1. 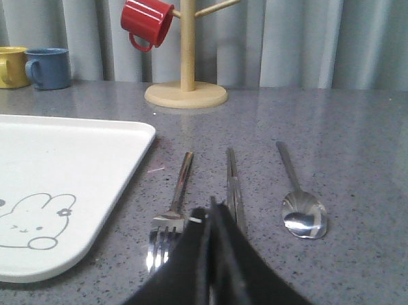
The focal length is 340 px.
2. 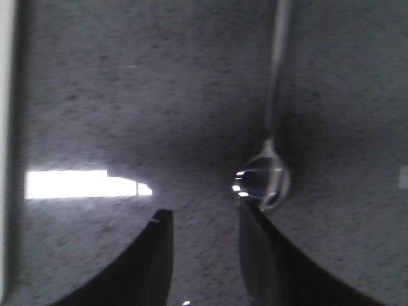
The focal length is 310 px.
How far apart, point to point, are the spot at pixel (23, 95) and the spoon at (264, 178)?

163 mm

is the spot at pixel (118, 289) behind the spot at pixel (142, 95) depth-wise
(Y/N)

N

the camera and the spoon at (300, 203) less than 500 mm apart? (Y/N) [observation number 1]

Y

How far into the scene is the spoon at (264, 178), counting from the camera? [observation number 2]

216 mm

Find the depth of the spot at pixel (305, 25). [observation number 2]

209 mm

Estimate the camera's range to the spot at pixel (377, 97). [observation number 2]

219 mm

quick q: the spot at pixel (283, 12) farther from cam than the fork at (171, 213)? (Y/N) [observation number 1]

Y

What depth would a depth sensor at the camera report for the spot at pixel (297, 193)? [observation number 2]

220 mm

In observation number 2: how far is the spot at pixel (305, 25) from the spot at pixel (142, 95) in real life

117 mm

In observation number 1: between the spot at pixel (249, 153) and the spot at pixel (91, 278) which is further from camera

the spot at pixel (249, 153)

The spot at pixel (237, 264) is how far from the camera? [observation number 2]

220 mm

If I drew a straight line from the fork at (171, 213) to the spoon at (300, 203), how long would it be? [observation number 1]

114 mm

